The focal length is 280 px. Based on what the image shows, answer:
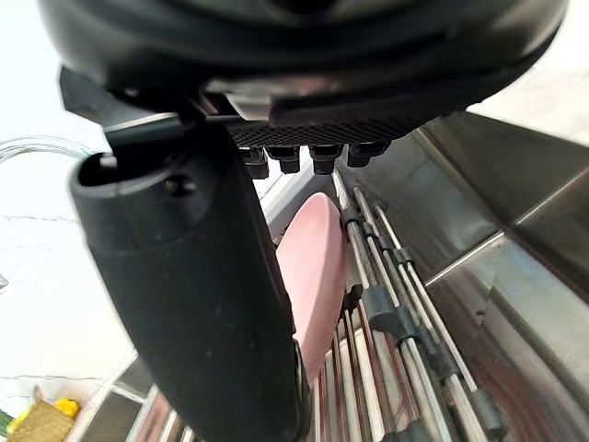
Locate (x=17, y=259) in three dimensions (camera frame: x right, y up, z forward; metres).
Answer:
(-0.515, -0.060, 0.509)

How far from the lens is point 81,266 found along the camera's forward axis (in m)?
0.519

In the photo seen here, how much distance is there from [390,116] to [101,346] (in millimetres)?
769

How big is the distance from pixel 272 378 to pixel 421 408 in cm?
5.1

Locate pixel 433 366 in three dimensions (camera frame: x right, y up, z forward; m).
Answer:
(0.046, -0.048, 0.097)

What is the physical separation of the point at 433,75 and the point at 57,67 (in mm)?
510

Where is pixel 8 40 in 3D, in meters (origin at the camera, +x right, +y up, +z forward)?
(-0.377, 0.243, 0.349)

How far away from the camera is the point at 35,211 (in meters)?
0.465

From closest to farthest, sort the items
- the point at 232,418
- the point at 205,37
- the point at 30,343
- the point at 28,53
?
the point at 205,37, the point at 232,418, the point at 28,53, the point at 30,343

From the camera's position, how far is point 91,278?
530mm

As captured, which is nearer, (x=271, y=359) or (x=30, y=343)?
(x=271, y=359)

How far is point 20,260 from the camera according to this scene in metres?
0.510

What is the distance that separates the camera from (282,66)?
46mm

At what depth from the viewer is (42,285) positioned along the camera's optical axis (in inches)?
21.15

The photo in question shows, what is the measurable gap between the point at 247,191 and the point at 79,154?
0.491 m

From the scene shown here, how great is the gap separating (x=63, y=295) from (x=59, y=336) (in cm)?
12.6

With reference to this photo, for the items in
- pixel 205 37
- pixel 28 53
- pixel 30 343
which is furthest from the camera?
pixel 30 343

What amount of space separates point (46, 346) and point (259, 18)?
84.8 cm

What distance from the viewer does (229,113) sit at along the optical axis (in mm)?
62

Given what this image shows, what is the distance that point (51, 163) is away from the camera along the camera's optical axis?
0.426m

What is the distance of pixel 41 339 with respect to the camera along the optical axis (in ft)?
1.979

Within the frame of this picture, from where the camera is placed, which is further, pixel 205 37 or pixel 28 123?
pixel 28 123
